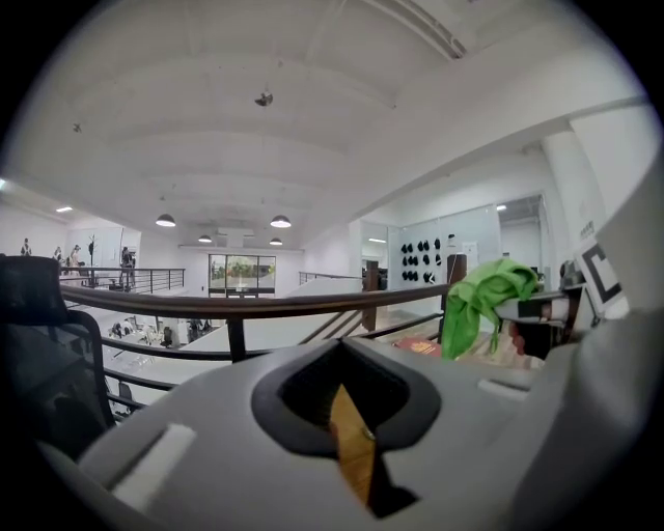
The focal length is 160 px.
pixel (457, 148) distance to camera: 102 centimeters
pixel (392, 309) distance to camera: 391 centimeters
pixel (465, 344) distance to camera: 17 centimeters
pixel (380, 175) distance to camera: 203 centimeters
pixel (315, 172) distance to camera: 331 centimeters
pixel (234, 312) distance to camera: 49 centimeters
